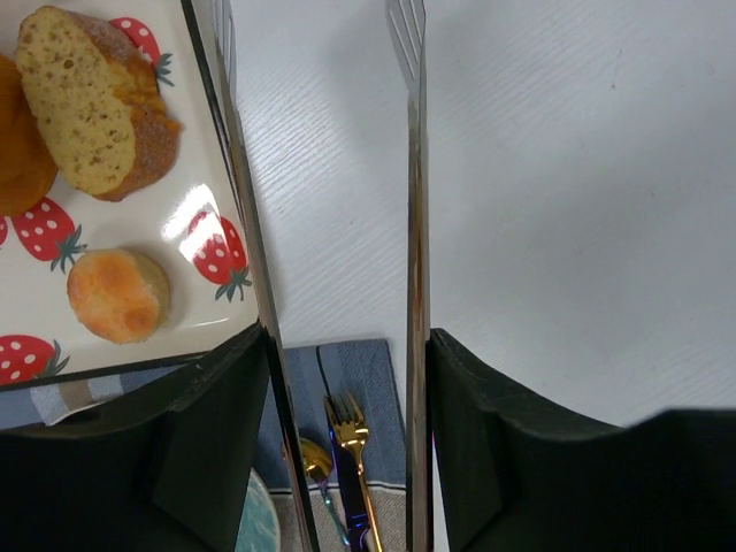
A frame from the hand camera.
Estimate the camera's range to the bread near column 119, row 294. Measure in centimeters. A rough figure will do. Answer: 29 cm
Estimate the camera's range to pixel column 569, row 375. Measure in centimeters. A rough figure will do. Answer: 31 cm
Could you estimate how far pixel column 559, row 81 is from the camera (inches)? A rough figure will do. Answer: 10 in
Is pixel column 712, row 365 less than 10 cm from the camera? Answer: No
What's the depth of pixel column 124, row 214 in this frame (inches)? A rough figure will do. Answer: 12 in
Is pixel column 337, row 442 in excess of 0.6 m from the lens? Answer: No
